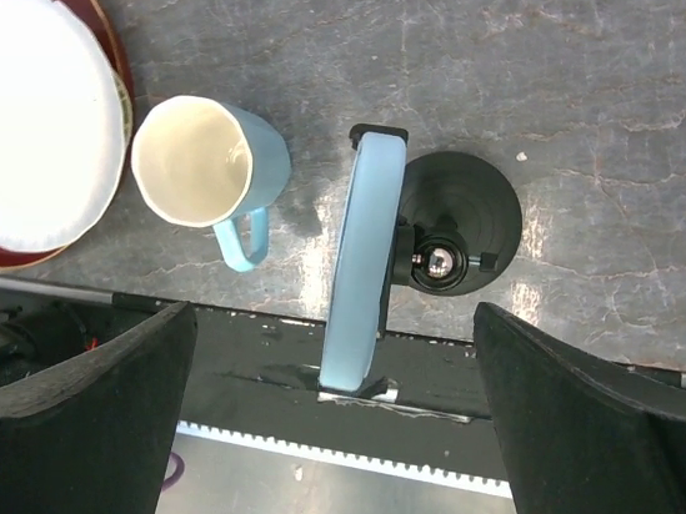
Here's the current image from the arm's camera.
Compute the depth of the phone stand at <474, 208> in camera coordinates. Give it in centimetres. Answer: 36.9 cm
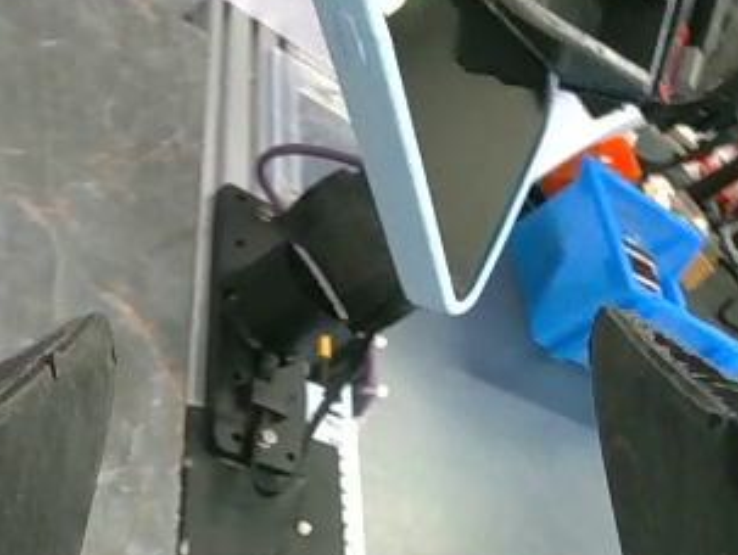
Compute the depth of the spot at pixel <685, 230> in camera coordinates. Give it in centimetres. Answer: 95.8 cm
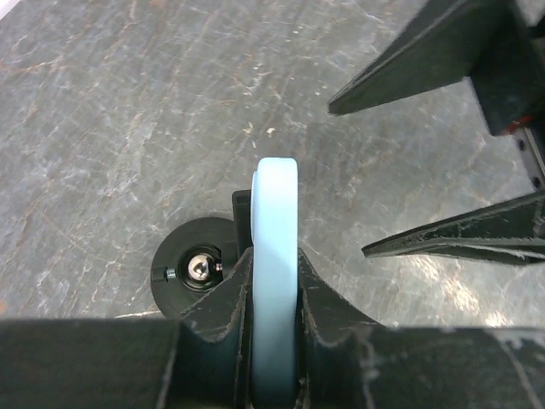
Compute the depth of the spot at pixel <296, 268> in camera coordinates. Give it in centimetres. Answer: 9.6 cm
